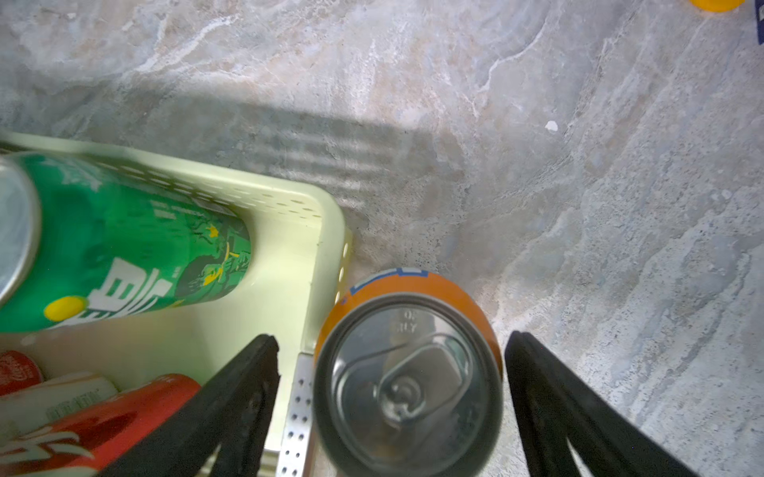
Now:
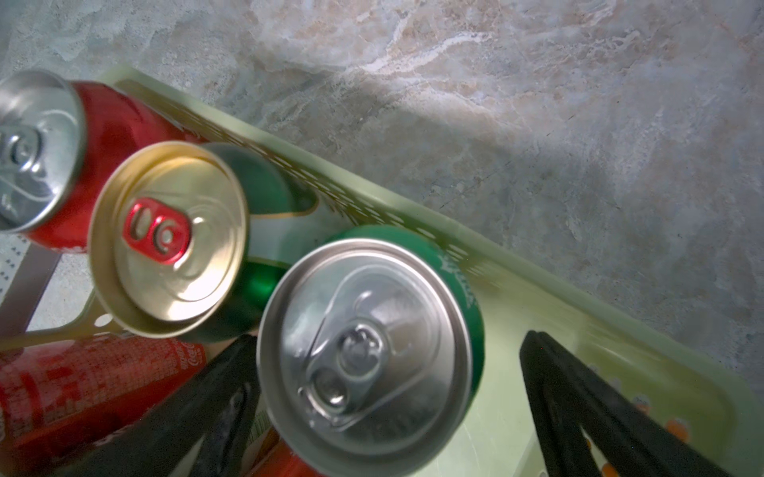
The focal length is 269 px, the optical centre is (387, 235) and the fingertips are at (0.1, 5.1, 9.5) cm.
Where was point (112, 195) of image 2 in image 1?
out of view
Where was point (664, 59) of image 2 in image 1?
[367, 4]
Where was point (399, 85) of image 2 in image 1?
[171, 76]
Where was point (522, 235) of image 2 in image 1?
[296, 168]
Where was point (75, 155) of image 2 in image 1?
out of view
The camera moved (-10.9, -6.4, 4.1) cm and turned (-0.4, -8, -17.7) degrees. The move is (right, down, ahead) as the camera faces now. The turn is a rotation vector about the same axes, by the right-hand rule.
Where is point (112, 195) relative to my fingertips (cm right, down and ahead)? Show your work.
In image 1: out of view, so can't triangulate
Estimated depth ≈ 8.2 cm
Right of the camera = (x - centre x) × depth / focal length = (112 - 387) × 8.2 / 269 = -8.4 cm
Down from the camera = (y - centre y) × depth / focal length = (195 - 235) × 8.2 / 269 = -1.2 cm
Offset = (right, down, depth) - fingertips = (-8.4, -1.2, 8.2) - (0.1, 5.1, 9.5) = (-8.5, -6.3, -1.3) cm
Between the fingers? no
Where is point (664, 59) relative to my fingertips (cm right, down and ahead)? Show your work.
In image 1: (367, 4)
Lens distortion: small
Without the rotation = (367, 4) rotated by (0.4, 8, 17.7) degrees = (477, 7)
Shift in x = 477 - 664 = -187 px
Pixels from centre = 477 - 387 = 90 px
Depth = (focal length × move right - pixels from centre × move ahead) / shift = (269 × (-10.9) - 90 × 4.1) / (-187) = (-2932.1 - 369) / (-187) = -3301.1 / (-187) = 17.7 cm
Right of the camera ≈ 18.3 cm
Down from the camera ≈ -11.0 cm
Offset = (right, down, depth) - fingertips = (18.3, -11.0, 17.7) - (0.1, 5.1, 9.5) = (18.2, -16.1, 8.2) cm
Between the fingers? no
